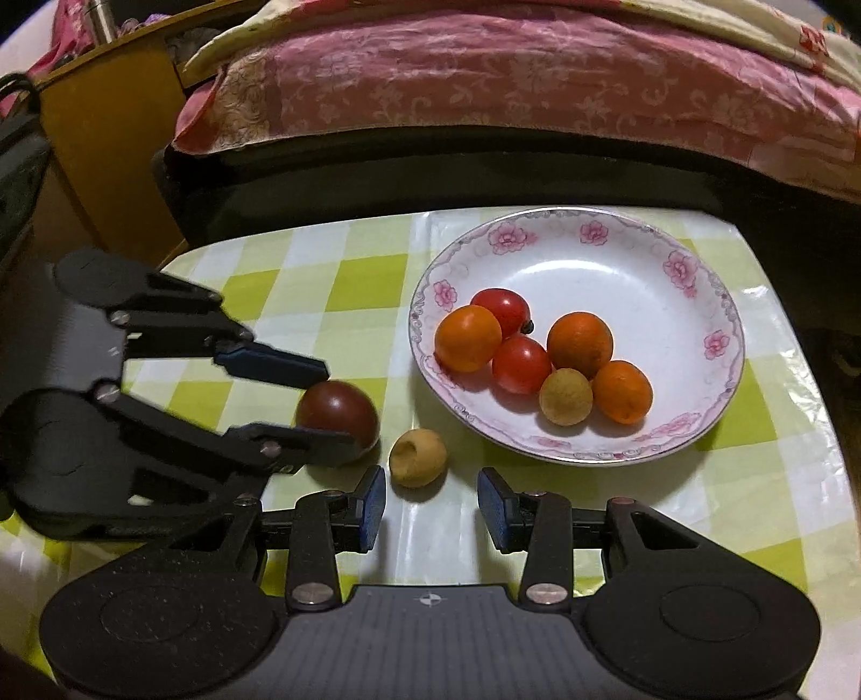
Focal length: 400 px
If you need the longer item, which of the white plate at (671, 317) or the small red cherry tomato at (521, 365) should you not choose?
The small red cherry tomato.
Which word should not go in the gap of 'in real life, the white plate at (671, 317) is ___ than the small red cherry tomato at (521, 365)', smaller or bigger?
Smaller.
